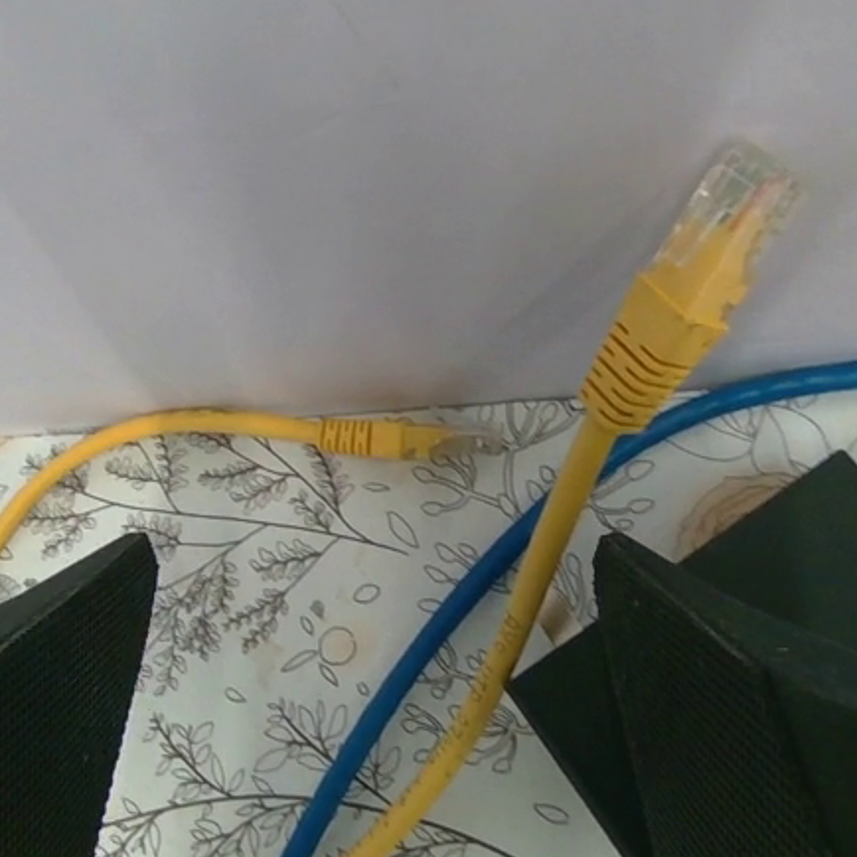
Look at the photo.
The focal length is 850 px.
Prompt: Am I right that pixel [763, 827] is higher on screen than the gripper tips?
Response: No.

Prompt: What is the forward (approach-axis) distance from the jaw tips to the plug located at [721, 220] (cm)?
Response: Approximately 1.4 cm.

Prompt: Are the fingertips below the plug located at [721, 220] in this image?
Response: Yes.

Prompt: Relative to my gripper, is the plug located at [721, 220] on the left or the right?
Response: The plug located at [721, 220]? right.

